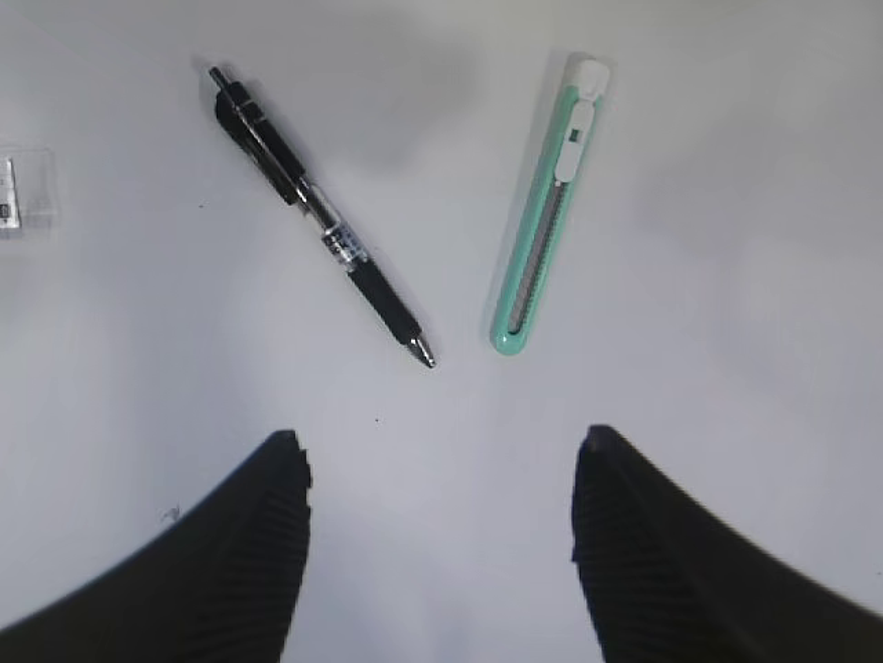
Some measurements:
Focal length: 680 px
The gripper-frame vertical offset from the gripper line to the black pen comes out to 1.2 inches up.
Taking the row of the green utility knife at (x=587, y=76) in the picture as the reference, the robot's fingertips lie below it.
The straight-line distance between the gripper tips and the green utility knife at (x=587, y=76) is 8.2 inches.
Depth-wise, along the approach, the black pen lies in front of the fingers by 6.7 inches.
